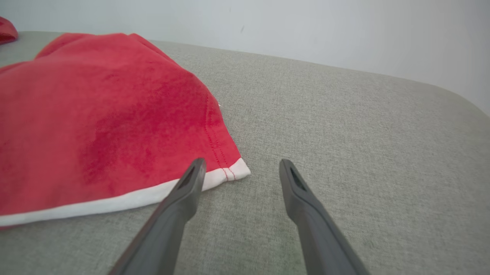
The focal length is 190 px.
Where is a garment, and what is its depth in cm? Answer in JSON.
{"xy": [96, 126], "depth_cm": 10.5}
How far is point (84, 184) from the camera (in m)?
0.104
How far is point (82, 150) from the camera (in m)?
0.102
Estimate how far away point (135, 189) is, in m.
0.115
